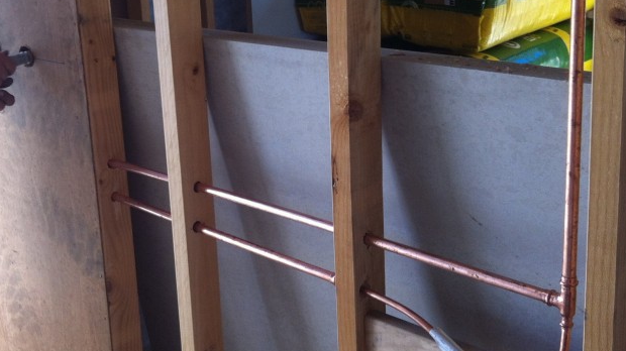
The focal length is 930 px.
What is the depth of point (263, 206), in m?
1.654
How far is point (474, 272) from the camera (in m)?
1.358
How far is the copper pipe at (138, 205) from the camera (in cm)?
205.5
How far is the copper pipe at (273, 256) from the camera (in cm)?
168.3
